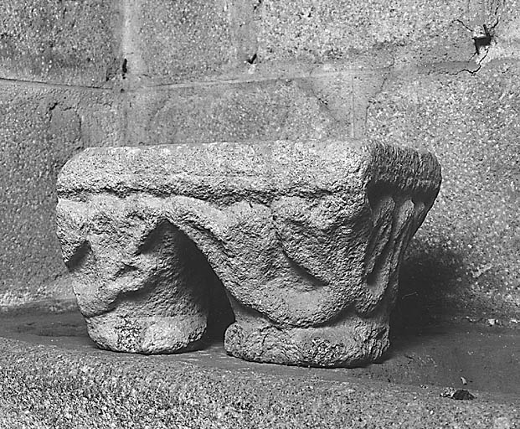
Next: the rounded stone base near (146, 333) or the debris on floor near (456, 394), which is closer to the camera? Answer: The debris on floor
